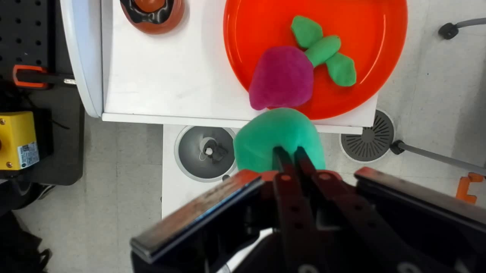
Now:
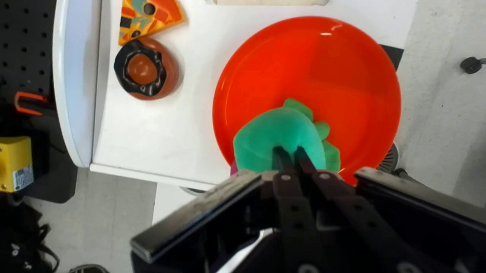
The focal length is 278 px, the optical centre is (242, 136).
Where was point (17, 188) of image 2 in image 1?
[23, 165]
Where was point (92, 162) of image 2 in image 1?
[103, 111]
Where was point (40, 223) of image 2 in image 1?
[40, 249]
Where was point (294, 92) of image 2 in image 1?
[301, 10]
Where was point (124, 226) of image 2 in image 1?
[129, 238]
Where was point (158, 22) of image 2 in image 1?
out of view
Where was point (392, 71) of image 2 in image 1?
out of view
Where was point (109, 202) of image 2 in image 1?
[111, 215]
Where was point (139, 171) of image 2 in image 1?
[153, 114]
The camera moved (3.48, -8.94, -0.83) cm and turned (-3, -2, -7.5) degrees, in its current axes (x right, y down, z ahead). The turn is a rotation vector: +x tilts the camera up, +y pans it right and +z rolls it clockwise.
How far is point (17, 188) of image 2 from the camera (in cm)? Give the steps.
In image 1: (23, 165)
Lens distortion: small
Without the rotation = (23, 165) rotated by (3, 2, 7.5) degrees = (38, 122)
Disparity in y = 122 − 188 = -66 px
Pixels from centre = 122 − 136 = -14 px
Depth = (focal length × move down − pixels from centre × move ahead) ÷ disparity = (278 × (-8.94) − (-14) × (-0.83)) ÷ (-66) = (-2485.32 − 11.62) ÷ (-66) = -2496.94 ÷ (-66) = 37.8 cm
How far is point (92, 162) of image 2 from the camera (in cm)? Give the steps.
In image 1: (103, 111)
Lens distortion: small
Without the rotation = (103, 111) rotated by (3, 2, 7.5) degrees = (119, 80)
Disparity in y = 80 − 162 = -82 px
Pixels from centre = 80 − 136 = -56 px
Depth = (focal length × move down − pixels from centre × move ahead) ÷ disparity = (278 × (-8.94) − (-56) × (-0.83)) ÷ (-82) = (-2485.32 − 46.48) ÷ (-82) = -2531.8 ÷ (-82) = 30.9 cm
